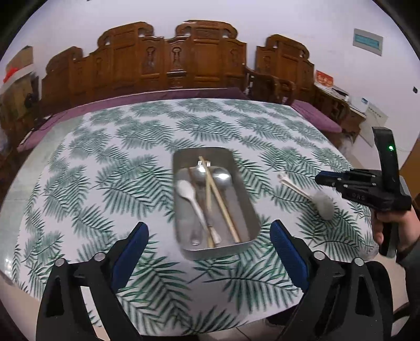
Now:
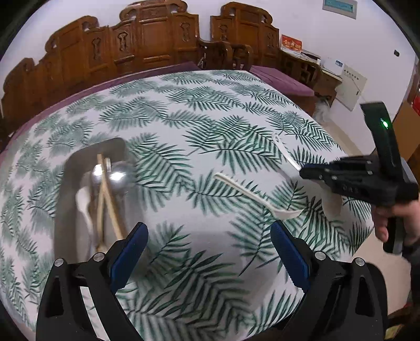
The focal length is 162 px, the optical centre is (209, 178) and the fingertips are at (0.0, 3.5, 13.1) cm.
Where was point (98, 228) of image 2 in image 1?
[207, 213]
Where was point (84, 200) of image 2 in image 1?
[190, 190]
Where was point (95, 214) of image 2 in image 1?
[204, 203]
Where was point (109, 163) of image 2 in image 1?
[209, 165]
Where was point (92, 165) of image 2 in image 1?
[188, 163]
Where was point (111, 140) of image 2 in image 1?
[214, 148]
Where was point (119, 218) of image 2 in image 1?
[227, 208]
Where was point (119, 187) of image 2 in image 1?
[223, 185]
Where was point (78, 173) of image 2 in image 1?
[176, 168]
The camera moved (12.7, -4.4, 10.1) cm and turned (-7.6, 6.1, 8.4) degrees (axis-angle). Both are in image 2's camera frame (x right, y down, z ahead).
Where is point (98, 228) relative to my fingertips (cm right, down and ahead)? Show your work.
In image 1: (207, 213)
Lens distortion: too large to triangulate
Depth by eye ≈ 18.2 cm
Right of the camera ≈ -15.8 cm
Down from the camera ≈ 7.1 cm
From the fingertips = (right, down, depth) − fingertips = (-15.8, 7.1, 18.2) − (0.0, 3.5, 13.1) = (-15.8, 3.6, 5.1) cm
Would closing now pinch that exact spot? no
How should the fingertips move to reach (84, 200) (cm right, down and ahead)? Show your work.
In image 1: (190, 190)
Lens distortion: too large to triangulate
Depth by eye ≈ 19.5 cm
Right of the camera ≈ -19.7 cm
Down from the camera ≈ 3.4 cm
From the fingertips = (right, down, depth) − fingertips = (-19.7, 3.4, 19.5) − (0.0, 3.5, 13.1) = (-19.7, -0.1, 6.4) cm
Would closing now pinch that exact spot? no
